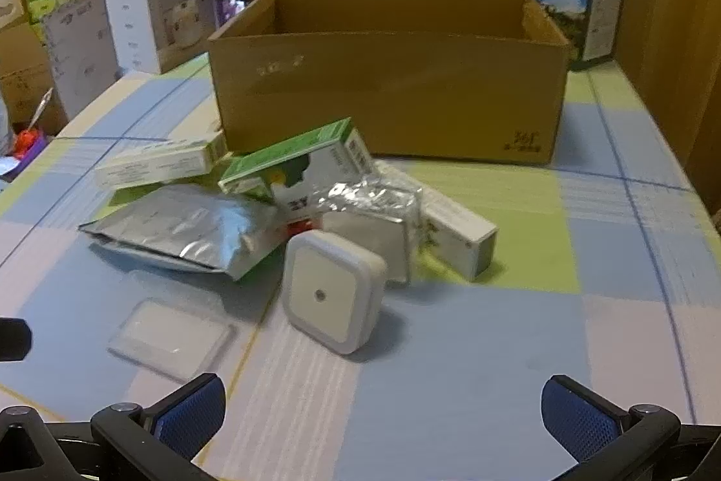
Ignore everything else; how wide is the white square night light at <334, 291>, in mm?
68 mm
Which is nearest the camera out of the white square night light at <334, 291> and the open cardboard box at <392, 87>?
the white square night light
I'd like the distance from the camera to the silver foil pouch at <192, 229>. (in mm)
319 mm
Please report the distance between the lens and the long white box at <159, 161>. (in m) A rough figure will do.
0.40 m
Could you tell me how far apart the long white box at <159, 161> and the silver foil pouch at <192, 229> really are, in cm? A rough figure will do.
13 cm
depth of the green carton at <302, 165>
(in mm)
333 mm
